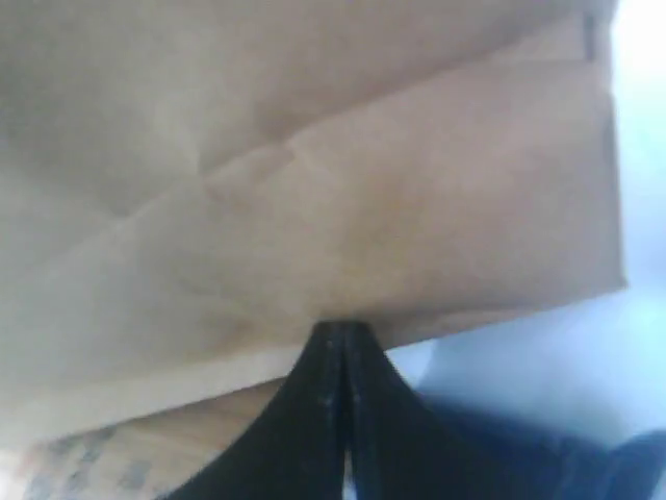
depth from camera for the spot at pixel (658, 334)
Use cm. Answer in JSON. -> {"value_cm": 11.5}
How far away from the viewer does the spot at pixel (421, 471) sit? Use cm. Answer in JSON. -> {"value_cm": 6.4}
If you stretched a string from the spot at pixel (421, 471) straight to the spot at pixel (402, 443), how long would it be? Use cm. Answer in JSON. -> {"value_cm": 0.8}
What's the camera depth reading for the spot at pixel (417, 446)? Use cm. Answer in JSON. -> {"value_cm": 7.0}
Depth to the spot at pixel (421, 452), please. Use cm. Answer in JSON. -> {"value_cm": 6.8}
What's the range from the camera to the spot at pixel (398, 417)? Use cm. Answer in JSON. -> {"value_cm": 7.8}
How far off is the spot at pixel (402, 443) from whoever took this picture? Use cm. Answer in JSON. -> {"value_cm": 7.1}
